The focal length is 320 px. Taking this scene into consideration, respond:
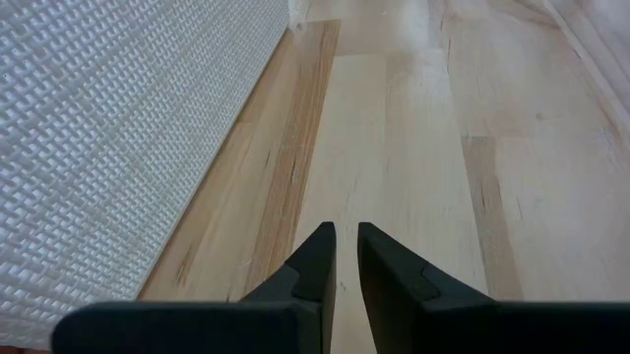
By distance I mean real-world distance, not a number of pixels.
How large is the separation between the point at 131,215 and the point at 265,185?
0.075 m

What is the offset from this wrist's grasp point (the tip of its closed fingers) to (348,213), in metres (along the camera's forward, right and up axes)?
(0.066, 0.007, 0.000)

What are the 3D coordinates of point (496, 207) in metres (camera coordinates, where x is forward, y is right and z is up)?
(0.163, 0.092, -0.014)

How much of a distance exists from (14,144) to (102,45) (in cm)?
5.0

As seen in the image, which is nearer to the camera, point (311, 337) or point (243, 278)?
point (311, 337)

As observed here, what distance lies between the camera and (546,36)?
25.2 cm

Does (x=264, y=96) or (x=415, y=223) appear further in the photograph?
(x=264, y=96)

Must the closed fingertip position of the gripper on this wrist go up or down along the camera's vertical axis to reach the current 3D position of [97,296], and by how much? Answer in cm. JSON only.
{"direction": "down", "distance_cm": 3.2}

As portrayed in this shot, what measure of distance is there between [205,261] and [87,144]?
0.262 feet

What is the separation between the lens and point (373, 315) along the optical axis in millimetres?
86

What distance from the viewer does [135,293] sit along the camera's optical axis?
16.0 cm

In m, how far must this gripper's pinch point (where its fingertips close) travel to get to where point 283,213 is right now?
0.078

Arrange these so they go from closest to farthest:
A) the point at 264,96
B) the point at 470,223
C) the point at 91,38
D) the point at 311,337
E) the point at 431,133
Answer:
the point at 311,337 → the point at 91,38 → the point at 470,223 → the point at 431,133 → the point at 264,96

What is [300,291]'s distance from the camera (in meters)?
0.061

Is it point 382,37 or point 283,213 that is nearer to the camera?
point 283,213

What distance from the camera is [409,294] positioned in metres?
0.061

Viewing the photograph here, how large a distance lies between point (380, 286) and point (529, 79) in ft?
0.725

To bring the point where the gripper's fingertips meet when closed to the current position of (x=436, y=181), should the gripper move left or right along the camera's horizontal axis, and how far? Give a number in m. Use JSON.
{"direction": "right", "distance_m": 0.057}

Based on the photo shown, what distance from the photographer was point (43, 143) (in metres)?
0.108

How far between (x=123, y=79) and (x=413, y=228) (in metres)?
0.152

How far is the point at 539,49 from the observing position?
243 millimetres

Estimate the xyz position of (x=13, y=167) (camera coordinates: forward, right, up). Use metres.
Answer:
(0.101, -0.097, 0.004)

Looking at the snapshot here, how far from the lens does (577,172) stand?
169mm

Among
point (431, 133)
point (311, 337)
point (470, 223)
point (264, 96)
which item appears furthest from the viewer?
point (264, 96)

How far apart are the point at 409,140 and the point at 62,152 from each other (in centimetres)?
17.6

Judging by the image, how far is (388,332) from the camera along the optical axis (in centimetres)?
7.3

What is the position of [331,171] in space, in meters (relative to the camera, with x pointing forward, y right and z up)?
(0.197, 0.008, 0.005)
